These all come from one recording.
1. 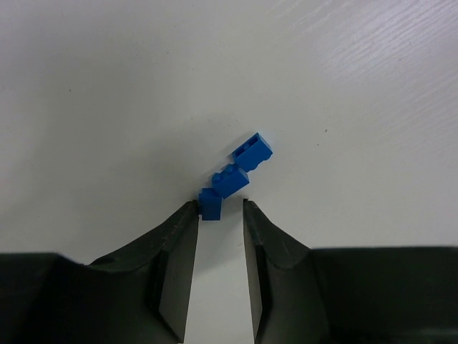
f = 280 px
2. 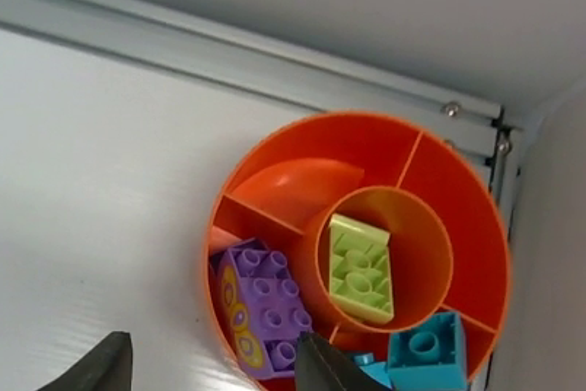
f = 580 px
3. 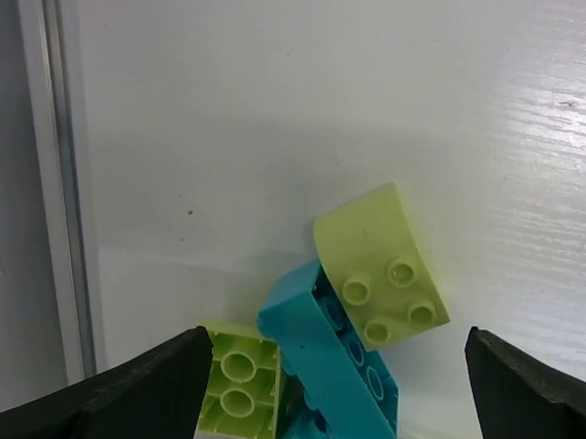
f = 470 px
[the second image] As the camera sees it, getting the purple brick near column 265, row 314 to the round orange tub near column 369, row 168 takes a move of 7cm right, 8cm up and 9cm forward.
